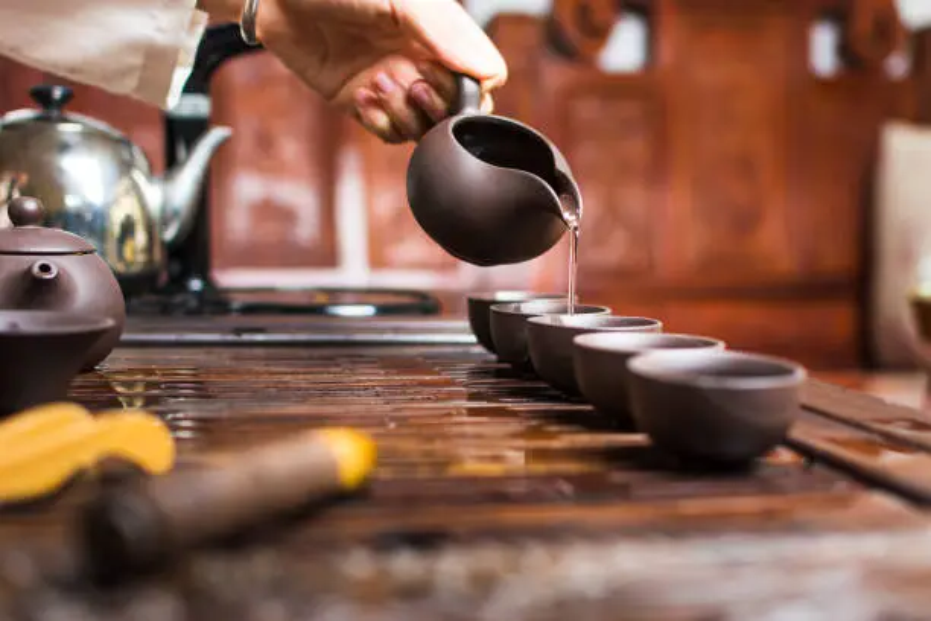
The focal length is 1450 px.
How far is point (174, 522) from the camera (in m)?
0.42
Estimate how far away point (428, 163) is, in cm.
69.6
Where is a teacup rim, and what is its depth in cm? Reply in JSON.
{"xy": [700, 381], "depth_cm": 50.9}
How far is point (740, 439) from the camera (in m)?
0.51
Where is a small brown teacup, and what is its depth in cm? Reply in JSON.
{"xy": [714, 402], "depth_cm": 50.5}
